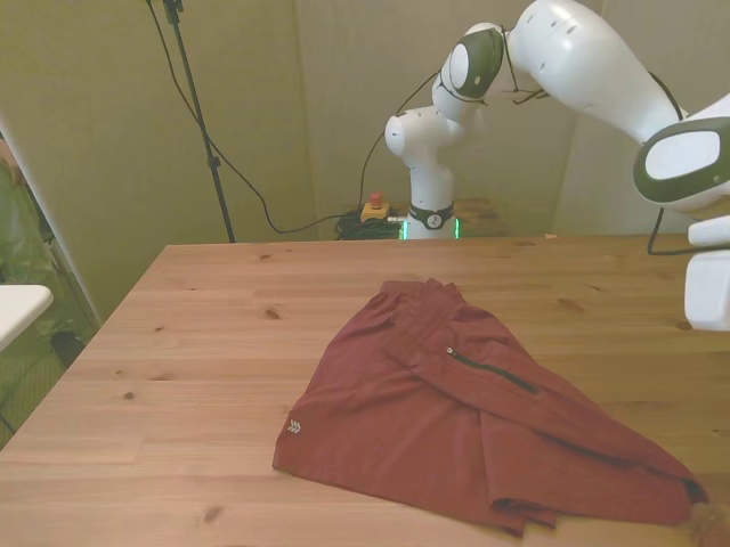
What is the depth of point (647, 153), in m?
0.48
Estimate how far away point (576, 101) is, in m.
0.61
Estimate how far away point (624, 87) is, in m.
0.59
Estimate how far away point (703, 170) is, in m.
0.43
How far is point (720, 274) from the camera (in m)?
0.38
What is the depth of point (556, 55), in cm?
59.3
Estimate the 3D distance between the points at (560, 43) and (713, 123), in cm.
23.8
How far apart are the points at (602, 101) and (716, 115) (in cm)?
18.3
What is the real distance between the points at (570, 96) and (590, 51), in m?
0.06
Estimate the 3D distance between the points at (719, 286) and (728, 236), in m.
0.05
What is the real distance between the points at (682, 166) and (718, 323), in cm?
16.6
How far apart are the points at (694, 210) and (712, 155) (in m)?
0.08
